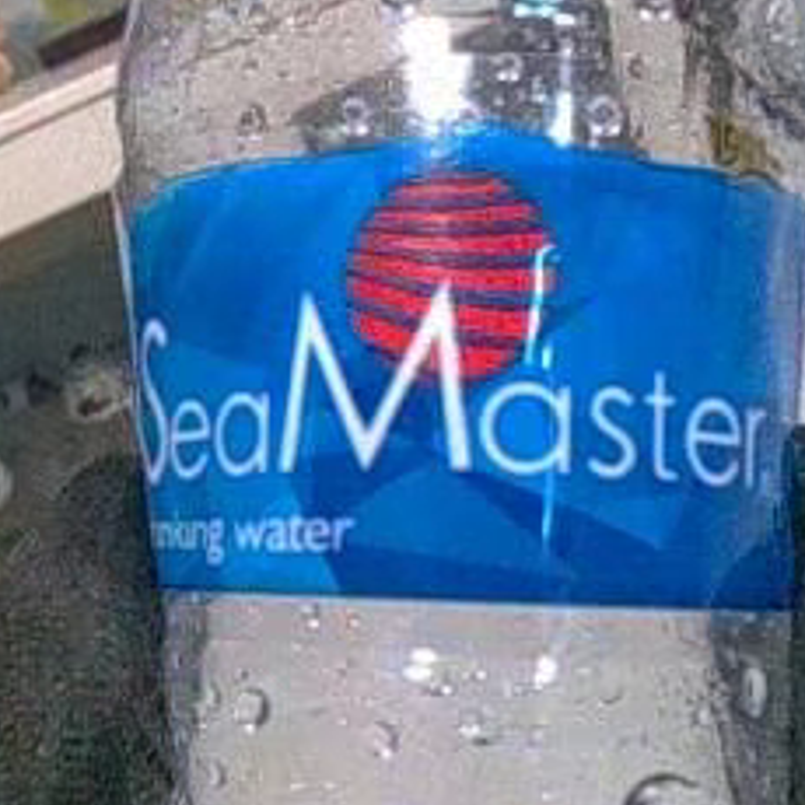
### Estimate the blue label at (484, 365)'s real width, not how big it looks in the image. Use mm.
26 mm

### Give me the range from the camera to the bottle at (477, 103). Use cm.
8.1 cm

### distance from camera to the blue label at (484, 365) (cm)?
7.7 cm

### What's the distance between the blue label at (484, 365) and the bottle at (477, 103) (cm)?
1.6 cm

